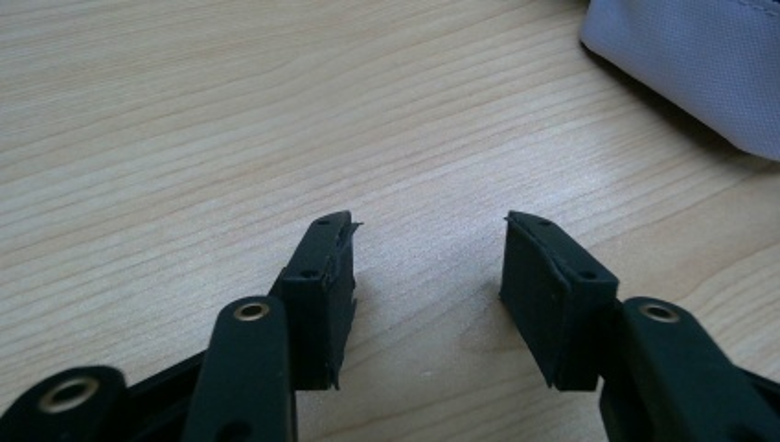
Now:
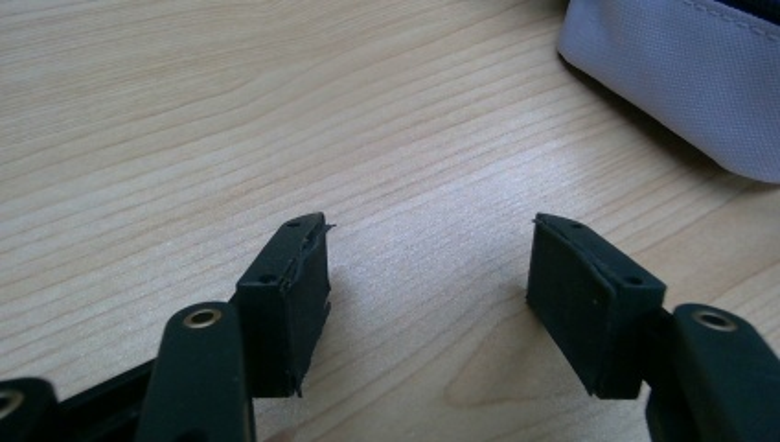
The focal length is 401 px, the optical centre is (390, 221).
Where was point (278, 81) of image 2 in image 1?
[314, 63]
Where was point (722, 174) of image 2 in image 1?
[737, 154]
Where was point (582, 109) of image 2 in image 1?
[601, 93]
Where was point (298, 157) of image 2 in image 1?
[332, 130]
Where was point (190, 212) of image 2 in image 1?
[233, 175]
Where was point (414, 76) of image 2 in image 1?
[441, 60]
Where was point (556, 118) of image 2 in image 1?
[576, 101]
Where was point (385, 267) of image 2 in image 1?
[408, 228]
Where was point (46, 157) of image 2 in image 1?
[108, 125]
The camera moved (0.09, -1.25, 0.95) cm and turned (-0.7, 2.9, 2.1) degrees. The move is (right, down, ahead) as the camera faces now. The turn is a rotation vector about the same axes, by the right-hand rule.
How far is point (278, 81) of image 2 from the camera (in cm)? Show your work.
Same point in image 1: (314, 63)
Lens distortion: small
Without the rotation = (314, 63) rotated by (0.7, -2.9, -2.1) degrees = (286, 59)
Parallax in y = 59 - 81 = -22 px
Pixels from centre = 59 - 221 = -162 px
Depth = (focal length · move down - pixels from centre · move ahead) / parallax = (401 · (-1.25) - (-162) · 0.95) / (-22) = (-501.25 - (-153.9)) / (-22) = -347.35 / (-22) = 15.8 cm
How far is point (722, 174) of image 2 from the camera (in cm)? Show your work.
Same point in image 1: (737, 154)
Lens distortion: small
Without the rotation = (737, 154) rotated by (0.7, -2.9, -2.1) degrees = (701, 140)
Parallax in y = 140 - 174 = -34 px
Pixels from centre = 140 - 221 = -81 px
Depth = (focal length · move down - pixels from centre · move ahead) / parallax = (401 · (-1.25) - (-81) · 0.95) / (-34) = (-501.25 - (-76.95)) / (-34) = -424.3 / (-34) = 12.5 cm
